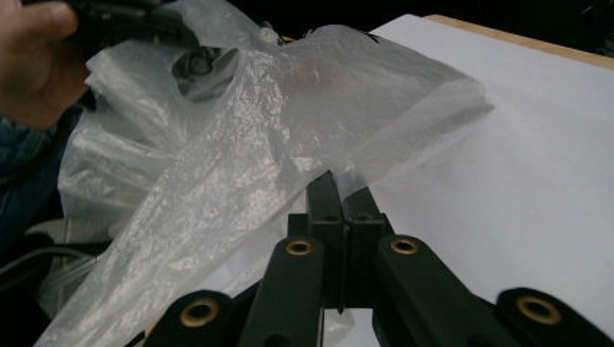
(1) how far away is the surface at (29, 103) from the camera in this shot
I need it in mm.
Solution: The camera sees the surface at (29, 103) at a depth of 266 mm.
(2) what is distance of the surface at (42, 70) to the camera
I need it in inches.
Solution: From the lens, the surface at (42, 70) is about 10.0 in away.
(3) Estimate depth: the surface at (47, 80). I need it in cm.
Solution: The surface at (47, 80) has a depth from the camera of 26.5 cm.
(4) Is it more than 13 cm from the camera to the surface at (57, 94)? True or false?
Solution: True.
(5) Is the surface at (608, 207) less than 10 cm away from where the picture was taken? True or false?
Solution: False.
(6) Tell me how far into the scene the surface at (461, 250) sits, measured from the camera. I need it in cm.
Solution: The surface at (461, 250) is at a depth of 24.6 cm.
